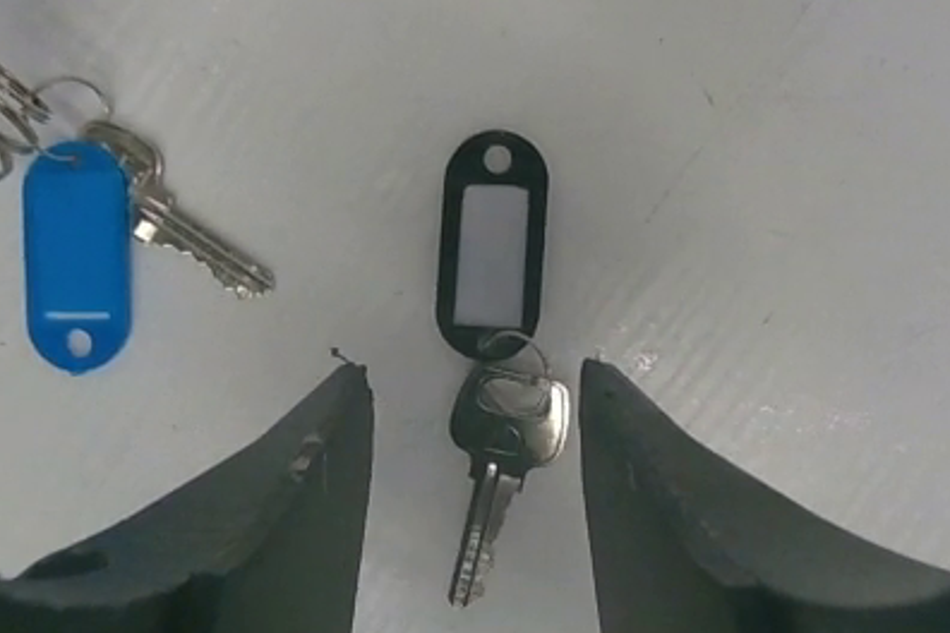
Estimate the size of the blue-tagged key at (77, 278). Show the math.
True span ≈ 4.8 cm
Edges: (77, 142), (77, 372)
Span in pixels = 372 − 142 = 230 px
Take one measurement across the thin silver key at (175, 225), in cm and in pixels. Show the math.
True span ≈ 4.9 cm
Edges: (85, 127), (241, 296)
Span in pixels = √((241 − 85)² + (296 − 127)²) = 230 px
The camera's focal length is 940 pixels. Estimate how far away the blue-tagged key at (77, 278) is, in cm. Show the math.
Distance from the camera = focal length × true span / span in pixels = 940 × 4.8 / 230 = 19.6 cm
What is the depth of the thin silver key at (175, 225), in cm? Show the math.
Distance from the camera = focal length × true span / span in pixels = 940 × 4.9 / 230 = 20.0 cm
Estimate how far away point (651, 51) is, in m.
0.199
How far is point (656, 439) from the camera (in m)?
0.109
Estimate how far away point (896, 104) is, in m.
0.199
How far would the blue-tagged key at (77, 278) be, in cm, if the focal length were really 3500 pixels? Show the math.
Distance from the camera = focal length × true span / span in pixels = 3500 × 4.8 / 230 = 73.0 cm
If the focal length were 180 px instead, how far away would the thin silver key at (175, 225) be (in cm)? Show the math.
Distance from the camera = focal length × true span / span in pixels = 180 × 4.9 / 230 = 3.8 cm
